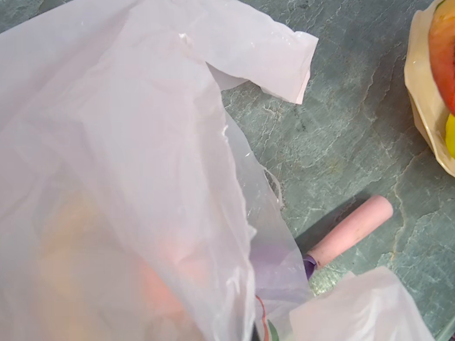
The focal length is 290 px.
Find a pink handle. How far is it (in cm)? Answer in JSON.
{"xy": [373, 213], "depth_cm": 28.8}
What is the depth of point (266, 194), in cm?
29.5
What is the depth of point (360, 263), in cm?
29.9
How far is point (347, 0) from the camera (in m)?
0.36
